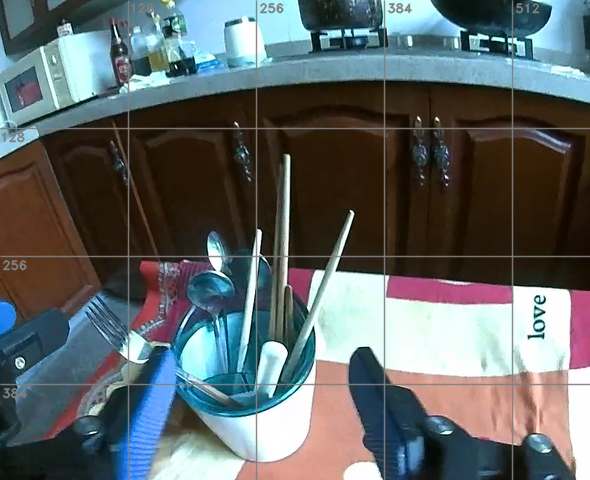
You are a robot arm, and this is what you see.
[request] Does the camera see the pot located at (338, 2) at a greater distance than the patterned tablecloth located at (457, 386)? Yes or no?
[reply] yes
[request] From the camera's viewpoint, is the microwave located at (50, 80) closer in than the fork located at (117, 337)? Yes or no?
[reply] no
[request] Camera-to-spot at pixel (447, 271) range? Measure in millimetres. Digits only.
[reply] 812
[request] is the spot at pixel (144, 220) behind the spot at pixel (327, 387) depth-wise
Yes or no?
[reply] yes
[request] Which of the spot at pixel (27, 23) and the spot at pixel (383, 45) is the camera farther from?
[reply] spot at pixel (27, 23)
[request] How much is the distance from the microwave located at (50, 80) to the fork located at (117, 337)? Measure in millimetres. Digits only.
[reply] 1325
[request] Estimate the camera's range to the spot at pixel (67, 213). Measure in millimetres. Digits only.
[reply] 1126
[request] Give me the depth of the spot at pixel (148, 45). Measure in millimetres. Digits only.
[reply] 1021
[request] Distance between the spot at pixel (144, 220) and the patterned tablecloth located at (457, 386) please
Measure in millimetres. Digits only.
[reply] 967
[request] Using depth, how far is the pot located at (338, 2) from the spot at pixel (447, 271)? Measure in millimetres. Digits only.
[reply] 684
